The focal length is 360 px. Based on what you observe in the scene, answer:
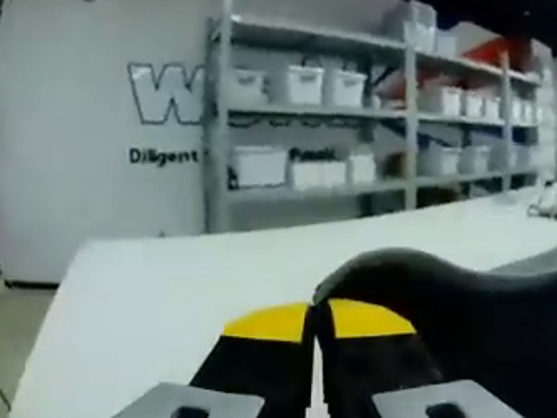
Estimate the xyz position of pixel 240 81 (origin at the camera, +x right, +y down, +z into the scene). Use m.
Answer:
(-0.262, -0.826, 2.204)

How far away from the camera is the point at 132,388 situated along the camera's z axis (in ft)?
1.183

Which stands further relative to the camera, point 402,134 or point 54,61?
point 402,134

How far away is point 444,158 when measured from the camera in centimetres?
299.8

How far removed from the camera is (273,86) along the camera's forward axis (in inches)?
91.71

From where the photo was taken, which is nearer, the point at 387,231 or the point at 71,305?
the point at 71,305

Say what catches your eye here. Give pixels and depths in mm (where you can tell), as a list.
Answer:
- towel (556, 311)
- white desk (186, 295): 642 mm

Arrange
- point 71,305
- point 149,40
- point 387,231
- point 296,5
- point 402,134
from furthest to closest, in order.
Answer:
point 402,134 > point 296,5 > point 149,40 > point 387,231 > point 71,305

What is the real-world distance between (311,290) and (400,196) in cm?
299.0

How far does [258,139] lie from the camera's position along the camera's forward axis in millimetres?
2819

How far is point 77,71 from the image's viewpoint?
212.5 cm

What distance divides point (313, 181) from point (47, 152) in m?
1.997

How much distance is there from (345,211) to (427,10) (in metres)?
1.991

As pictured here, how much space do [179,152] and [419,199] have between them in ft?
7.246

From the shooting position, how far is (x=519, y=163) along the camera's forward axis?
3.560m

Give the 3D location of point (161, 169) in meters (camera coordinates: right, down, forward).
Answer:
(-0.876, -0.268, 2.541)

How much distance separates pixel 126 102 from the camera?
2.349m

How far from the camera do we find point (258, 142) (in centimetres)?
282.5
